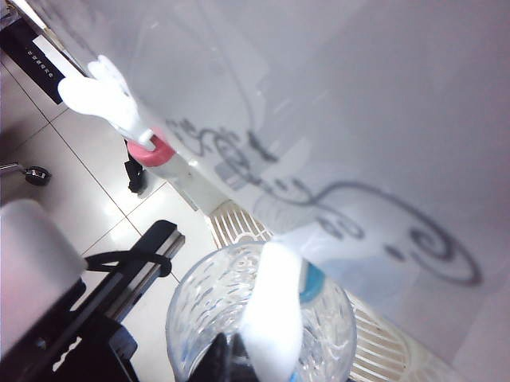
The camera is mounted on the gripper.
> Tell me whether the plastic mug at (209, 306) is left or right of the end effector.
Left.
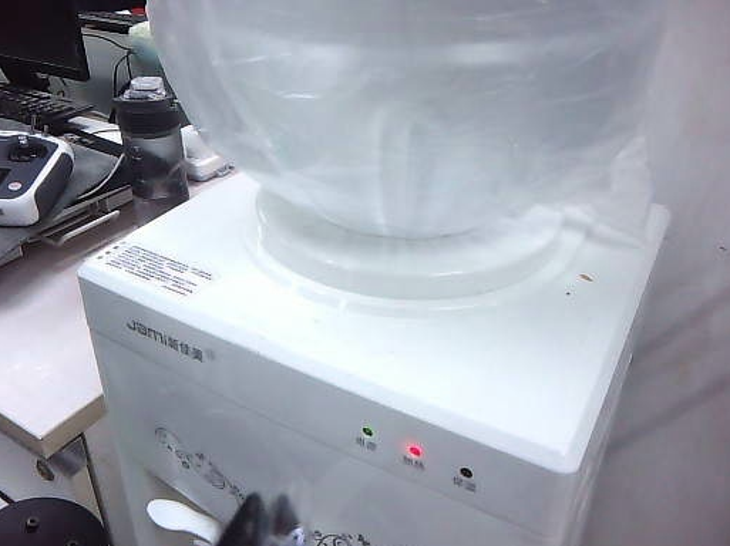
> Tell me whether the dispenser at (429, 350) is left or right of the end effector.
Right.
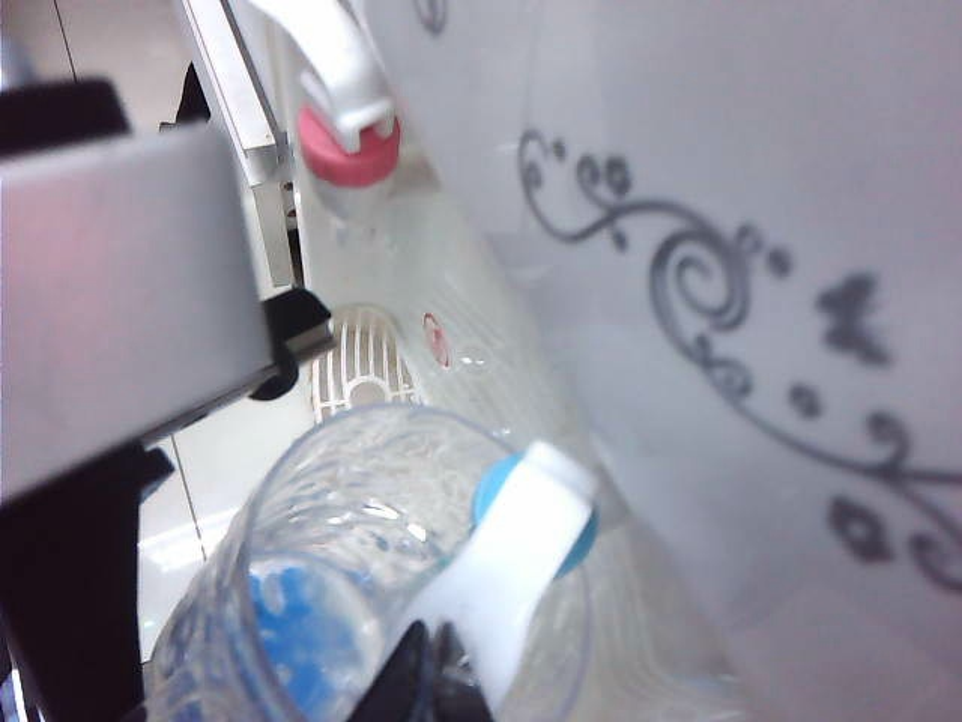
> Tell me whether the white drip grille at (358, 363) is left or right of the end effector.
Left.
